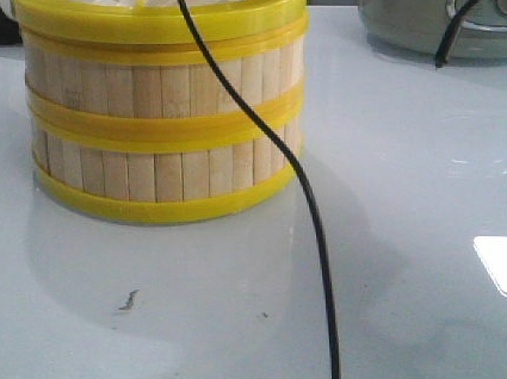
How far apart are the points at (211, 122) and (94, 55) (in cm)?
8.5
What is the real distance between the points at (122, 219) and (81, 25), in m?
0.136
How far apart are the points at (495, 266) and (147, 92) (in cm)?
24.2
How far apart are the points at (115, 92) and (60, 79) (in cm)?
4.2
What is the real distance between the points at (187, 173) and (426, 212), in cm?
17.5
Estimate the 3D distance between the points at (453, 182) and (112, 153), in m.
0.264
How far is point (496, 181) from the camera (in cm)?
45.3
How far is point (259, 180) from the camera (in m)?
0.416
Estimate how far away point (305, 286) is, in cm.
34.8
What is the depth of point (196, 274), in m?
0.360
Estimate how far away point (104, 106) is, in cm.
37.6
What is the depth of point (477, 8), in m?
0.634
